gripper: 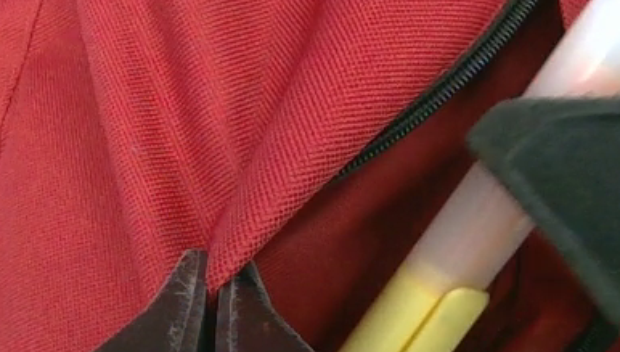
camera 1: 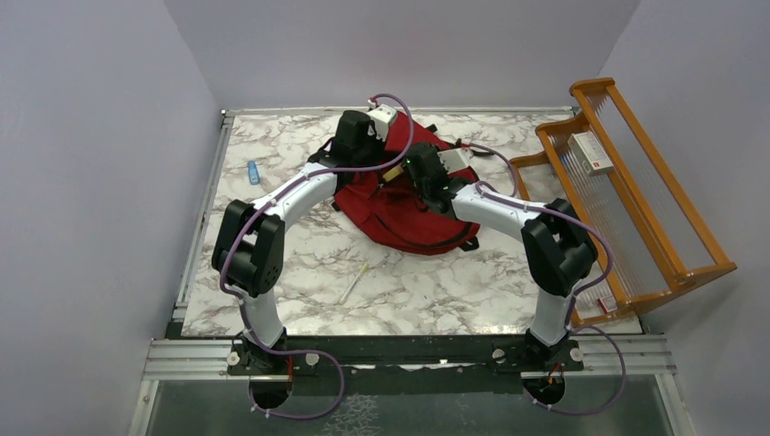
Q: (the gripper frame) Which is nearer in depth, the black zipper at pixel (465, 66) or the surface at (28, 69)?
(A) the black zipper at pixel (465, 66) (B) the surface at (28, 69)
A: (A)
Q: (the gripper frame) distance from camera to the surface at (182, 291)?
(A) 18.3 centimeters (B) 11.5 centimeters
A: (B)
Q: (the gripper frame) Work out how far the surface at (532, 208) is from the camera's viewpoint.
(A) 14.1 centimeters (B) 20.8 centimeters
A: (A)
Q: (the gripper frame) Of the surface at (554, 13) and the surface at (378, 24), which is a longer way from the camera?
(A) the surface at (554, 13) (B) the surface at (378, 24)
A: (A)
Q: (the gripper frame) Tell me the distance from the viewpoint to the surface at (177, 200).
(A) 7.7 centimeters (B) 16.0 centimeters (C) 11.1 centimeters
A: (B)
